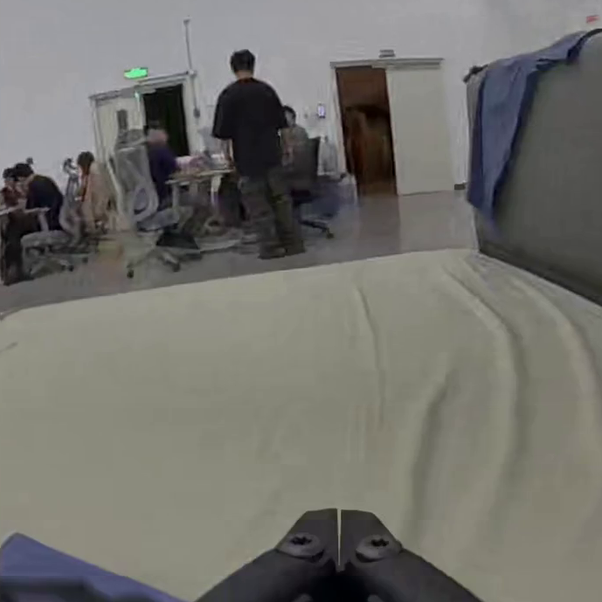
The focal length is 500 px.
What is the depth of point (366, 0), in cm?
652.4
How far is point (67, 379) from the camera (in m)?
0.794
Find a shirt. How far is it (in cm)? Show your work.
Position in the image: (245, 112)
Edge pixels: (213, 123), (280, 129)
Apparent span = √((280 - 213)² + (129 - 123)²) = 67 px
True span ≈ 51.1 cm
Depth = focal length × true span / apparent span = 500 × 51.1 / 67 = 381.3 cm
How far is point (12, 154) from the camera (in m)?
6.257
